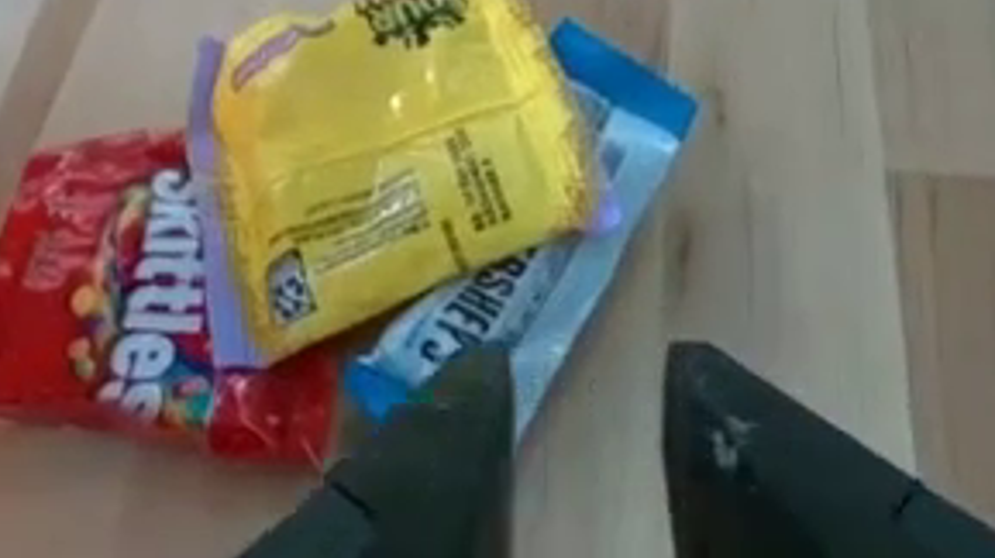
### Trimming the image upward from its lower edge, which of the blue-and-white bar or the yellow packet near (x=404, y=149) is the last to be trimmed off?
the yellow packet

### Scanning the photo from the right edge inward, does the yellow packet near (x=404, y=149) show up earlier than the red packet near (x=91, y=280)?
yes

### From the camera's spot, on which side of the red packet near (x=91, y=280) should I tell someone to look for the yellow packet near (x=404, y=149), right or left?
right

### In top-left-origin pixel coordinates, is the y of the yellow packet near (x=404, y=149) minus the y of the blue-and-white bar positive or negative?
negative

